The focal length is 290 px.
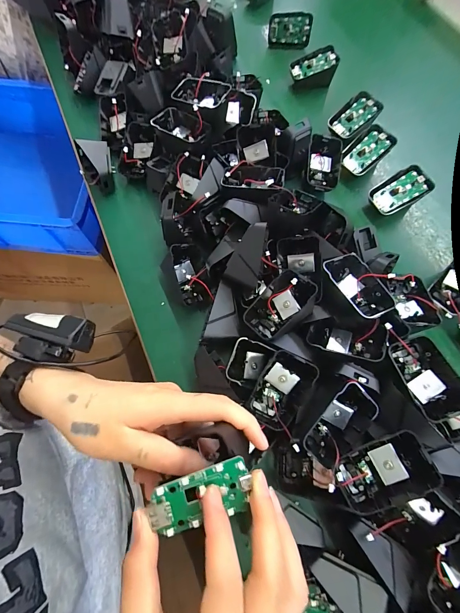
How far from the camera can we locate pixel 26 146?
0.820 meters

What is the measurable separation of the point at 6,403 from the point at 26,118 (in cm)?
86.3

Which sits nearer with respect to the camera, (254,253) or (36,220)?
(254,253)

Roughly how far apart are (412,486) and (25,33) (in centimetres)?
125.9

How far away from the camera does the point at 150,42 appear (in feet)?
1.332

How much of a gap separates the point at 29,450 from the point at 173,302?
0.628ft

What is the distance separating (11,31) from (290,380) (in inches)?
43.51

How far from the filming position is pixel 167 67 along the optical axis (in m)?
0.391

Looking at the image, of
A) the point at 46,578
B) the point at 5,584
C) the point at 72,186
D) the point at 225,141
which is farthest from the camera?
the point at 72,186

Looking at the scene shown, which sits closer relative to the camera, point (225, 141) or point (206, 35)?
point (225, 141)

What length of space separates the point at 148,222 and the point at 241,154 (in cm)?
14.2

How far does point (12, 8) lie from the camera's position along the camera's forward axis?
771 millimetres

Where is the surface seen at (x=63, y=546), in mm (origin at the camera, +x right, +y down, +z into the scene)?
(-138, 199, 242)

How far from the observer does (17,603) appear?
182 millimetres

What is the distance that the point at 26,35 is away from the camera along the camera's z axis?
79.6cm

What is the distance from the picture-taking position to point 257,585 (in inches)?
6.15

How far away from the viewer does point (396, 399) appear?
252mm

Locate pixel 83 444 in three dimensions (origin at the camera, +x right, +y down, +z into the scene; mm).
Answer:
(-102, 96, 202)

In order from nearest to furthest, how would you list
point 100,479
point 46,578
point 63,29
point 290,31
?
point 46,578 < point 100,479 < point 63,29 < point 290,31

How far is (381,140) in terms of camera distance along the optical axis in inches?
15.61

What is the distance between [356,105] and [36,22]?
21.46 inches

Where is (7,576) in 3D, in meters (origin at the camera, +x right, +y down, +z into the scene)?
(-0.141, 0.172, 0.186)
